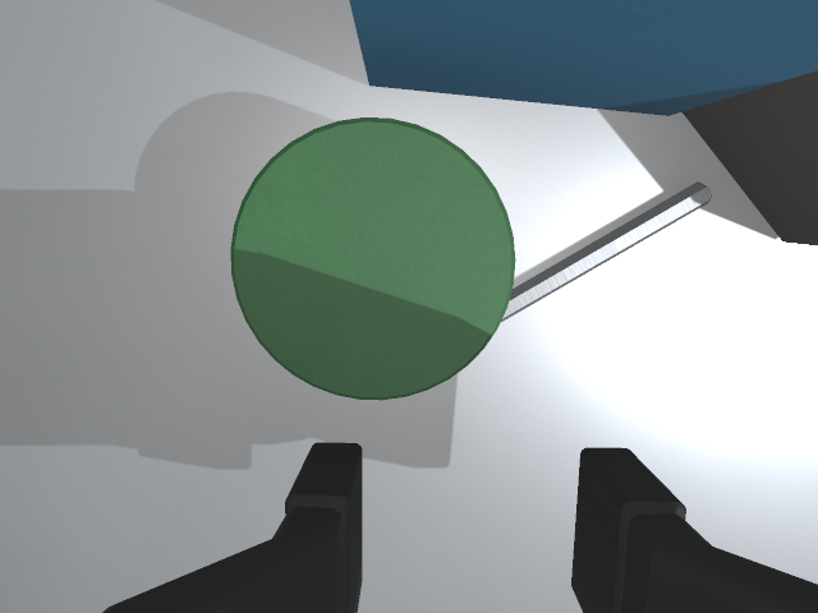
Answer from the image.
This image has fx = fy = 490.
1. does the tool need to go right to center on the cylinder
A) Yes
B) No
B)
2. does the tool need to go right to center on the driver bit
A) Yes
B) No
A)
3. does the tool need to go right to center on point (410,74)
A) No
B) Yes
A)
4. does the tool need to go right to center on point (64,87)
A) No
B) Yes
A)
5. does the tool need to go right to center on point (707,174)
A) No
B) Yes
B)
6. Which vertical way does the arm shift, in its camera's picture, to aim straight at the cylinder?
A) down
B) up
B)
